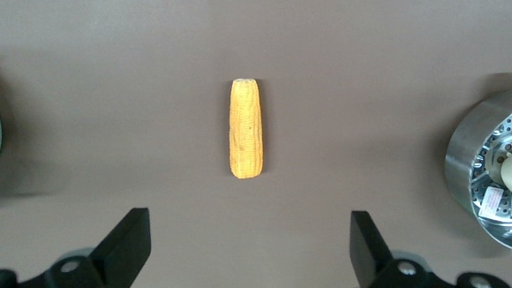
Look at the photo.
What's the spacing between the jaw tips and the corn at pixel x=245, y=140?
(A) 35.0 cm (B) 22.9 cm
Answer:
(A) 35.0 cm
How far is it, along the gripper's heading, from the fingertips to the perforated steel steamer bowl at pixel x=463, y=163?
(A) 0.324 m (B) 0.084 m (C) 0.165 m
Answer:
(A) 0.324 m
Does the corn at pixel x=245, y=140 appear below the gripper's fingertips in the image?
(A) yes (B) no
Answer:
(B) no
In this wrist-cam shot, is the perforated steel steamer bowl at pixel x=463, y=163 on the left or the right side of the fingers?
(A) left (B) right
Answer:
(B) right
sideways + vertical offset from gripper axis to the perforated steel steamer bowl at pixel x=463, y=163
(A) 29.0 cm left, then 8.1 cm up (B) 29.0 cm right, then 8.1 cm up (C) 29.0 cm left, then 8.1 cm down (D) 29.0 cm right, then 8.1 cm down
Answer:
(D) 29.0 cm right, then 8.1 cm down
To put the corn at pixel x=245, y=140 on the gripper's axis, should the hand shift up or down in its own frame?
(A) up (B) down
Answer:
(B) down
